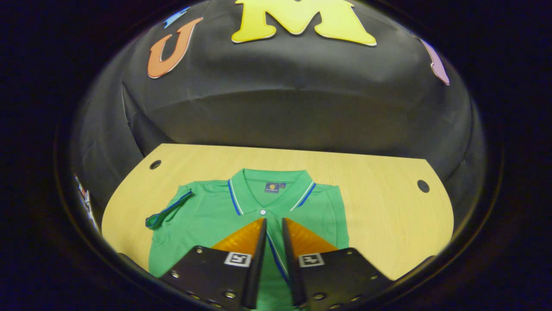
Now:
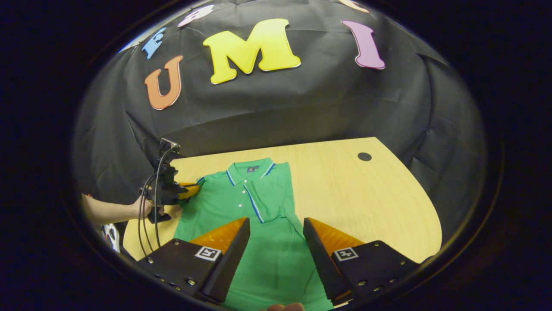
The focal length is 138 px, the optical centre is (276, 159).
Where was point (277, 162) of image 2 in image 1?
[317, 180]
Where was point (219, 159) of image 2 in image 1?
[220, 156]
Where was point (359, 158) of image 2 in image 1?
[418, 187]
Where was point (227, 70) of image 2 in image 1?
[262, 26]
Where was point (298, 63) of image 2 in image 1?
[373, 42]
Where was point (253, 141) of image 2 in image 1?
[278, 137]
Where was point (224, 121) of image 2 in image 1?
[240, 98]
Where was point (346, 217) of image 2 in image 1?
[399, 274]
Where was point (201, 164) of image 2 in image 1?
[192, 159]
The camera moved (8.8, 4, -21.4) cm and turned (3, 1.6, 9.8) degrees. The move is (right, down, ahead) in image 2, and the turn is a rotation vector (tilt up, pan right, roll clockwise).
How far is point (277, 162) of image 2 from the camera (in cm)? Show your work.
Same point in image 1: (317, 180)
Lens distortion: small
Without the rotation = (317, 180) rotated by (-3, -1.6, -9.8) degrees = (317, 180)
Shift in x = 317 − 277 = 40 px
Pixels from centre = 317 − 276 = 41 px
Depth = (focal length × move right − pixels from centre × move ahead) ÷ shift = (138 × 8.8 − 41 × (-21.4)) ÷ 40 = (1214.4 − (-877.4)) ÷ 40 = 2091.8 ÷ 40 = 52.3 cm
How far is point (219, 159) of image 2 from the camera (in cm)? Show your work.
Same point in image 1: (220, 156)
Lens distortion: small
Without the rotation = (220, 156) rotated by (-3, -1.6, -9.8) degrees = (216, 173)
Shift in y = 173 − 159 = 14 px
Pixels from centre = 173 − 159 = 14 px
Depth = (focal length × move down − pixels from centre × move ahead) ÷ shift = (138 × 4 − 14 × (-21.4)) ÷ 14 = (552 − (-299.6)) ÷ 14 = 851.6 ÷ 14 = 60.8 cm
